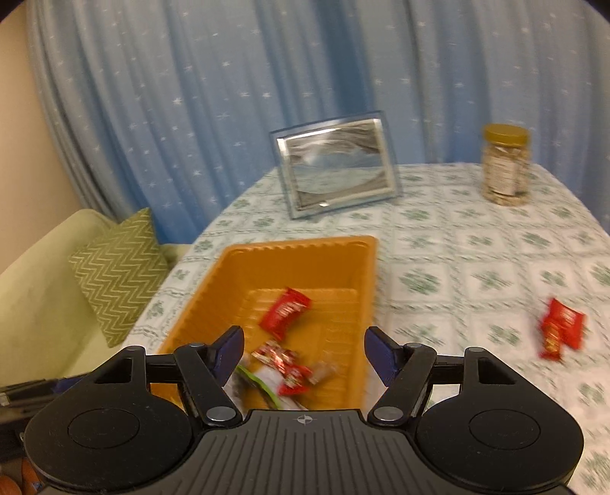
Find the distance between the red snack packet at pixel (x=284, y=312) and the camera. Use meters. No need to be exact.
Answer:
about 0.31 m
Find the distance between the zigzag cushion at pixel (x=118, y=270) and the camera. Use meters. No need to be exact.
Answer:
about 0.81 m
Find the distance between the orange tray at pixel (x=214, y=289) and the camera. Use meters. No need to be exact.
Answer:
about 0.35 m
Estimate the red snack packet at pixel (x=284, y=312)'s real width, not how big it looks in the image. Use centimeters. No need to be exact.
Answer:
about 3 cm
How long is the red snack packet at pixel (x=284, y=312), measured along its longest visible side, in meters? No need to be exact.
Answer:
about 0.06 m
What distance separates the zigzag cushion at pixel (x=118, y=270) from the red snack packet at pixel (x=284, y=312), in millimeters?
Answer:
about 780 mm
